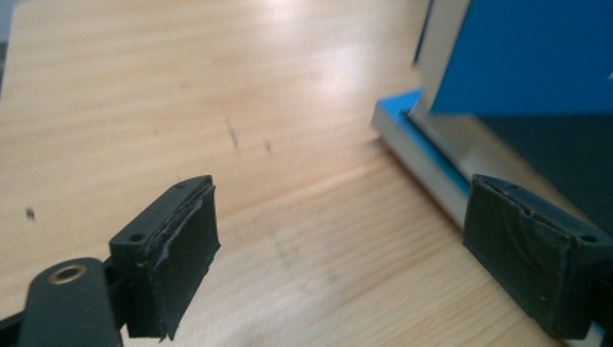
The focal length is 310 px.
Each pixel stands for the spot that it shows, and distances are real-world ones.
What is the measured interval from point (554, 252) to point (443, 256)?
12.4 centimetres

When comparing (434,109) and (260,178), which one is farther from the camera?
(260,178)

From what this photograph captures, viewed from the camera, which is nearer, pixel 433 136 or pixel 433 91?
pixel 433 91

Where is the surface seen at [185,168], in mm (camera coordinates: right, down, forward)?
(-80, -3, 208)

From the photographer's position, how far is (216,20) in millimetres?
331

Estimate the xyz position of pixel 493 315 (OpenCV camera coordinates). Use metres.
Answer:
(0.099, 0.075, 0.165)

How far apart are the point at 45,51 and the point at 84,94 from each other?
81 millimetres

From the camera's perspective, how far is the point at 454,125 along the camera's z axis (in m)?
0.17

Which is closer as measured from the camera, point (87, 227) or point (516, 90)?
point (516, 90)

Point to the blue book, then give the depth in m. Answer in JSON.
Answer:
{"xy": [528, 58], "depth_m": 0.142}

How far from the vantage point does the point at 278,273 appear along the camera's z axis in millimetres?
169

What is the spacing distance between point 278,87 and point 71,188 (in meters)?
0.17

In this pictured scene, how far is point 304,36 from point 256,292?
0.853ft

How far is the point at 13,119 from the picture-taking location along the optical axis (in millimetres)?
227

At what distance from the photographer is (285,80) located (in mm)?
276

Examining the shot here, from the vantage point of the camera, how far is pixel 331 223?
19.1 centimetres

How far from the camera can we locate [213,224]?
0.306ft

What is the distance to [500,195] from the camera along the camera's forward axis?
0.08 meters
